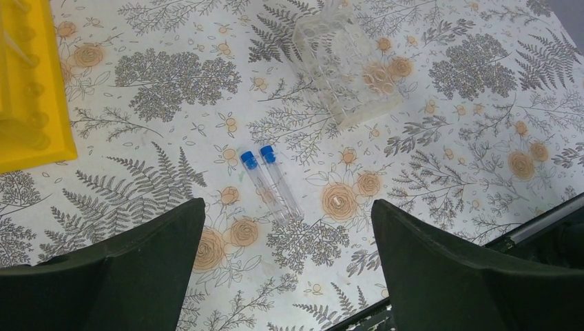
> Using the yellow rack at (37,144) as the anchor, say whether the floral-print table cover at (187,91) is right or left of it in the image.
right
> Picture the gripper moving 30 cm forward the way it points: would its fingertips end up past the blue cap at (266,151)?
yes
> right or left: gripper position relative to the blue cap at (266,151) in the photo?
right
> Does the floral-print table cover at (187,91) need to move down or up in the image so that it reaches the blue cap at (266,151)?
down
